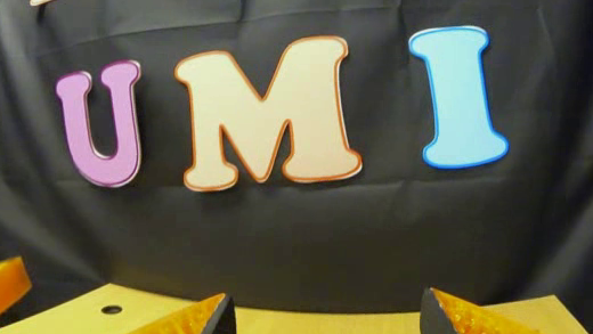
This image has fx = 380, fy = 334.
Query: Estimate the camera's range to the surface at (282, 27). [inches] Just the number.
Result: 26.5
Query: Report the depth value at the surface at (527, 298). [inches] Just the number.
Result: 24.3
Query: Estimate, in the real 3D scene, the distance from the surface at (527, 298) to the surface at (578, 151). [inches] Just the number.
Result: 14.5
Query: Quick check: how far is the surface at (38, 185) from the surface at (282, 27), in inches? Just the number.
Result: 26.0
